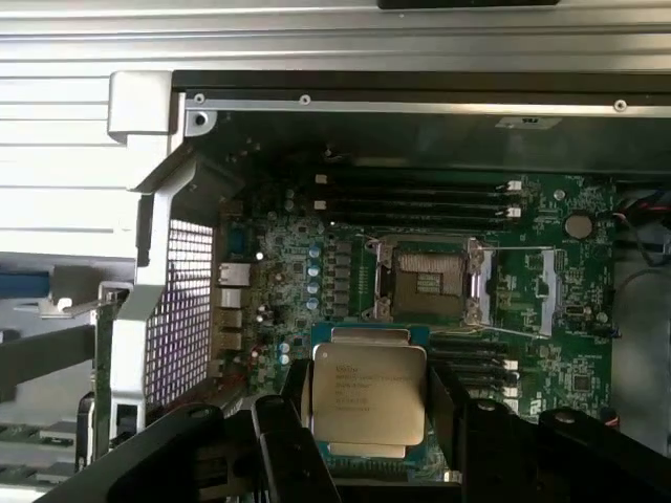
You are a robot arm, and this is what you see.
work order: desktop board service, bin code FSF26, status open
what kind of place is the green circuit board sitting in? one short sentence it's inside an open metal computer case.
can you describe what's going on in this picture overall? a black gripper is holding a processor above a green motherboard inside an open metal computer case. the board has an open socket with memory slots above and below it, and a round coin battery sits toward the right. there's ribbed silvery metal along the top and left, outside the case.
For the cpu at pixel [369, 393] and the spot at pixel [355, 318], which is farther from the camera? the spot at pixel [355, 318]
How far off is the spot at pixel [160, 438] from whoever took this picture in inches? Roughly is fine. 3 inches
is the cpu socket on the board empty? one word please yes
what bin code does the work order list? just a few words bin code FSF26
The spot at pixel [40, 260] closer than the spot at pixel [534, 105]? no
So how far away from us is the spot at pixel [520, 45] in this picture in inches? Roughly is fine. 14 inches
